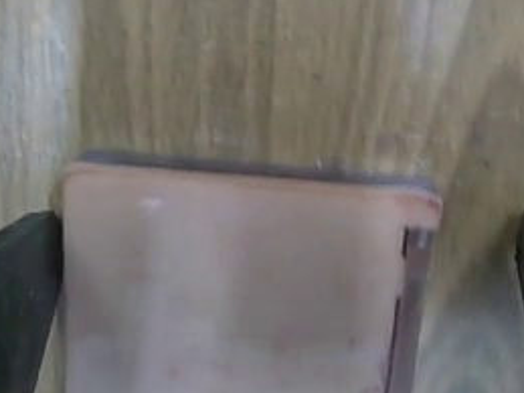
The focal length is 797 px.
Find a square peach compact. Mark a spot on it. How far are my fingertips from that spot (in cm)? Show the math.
Where the fingertips would meet: pixel (286, 231), depth ≈ 14.9 cm
Square peach compact: pixel (246, 333), depth ≈ 14.8 cm
Forward = object depth - fingertip depth = 14.8 - 14.9 = -0.1 cm
Right of the fingertips ≈ -0.8 cm
Down from the fingertips ≈ 1.9 cm
Straight-line distance = √(forward² + right² + down²) = √((-0.1)² + (-0.8)² + 1.9²) = 2.1 cm
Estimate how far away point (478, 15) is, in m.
0.142
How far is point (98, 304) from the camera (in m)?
0.147
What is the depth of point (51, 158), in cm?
15.0
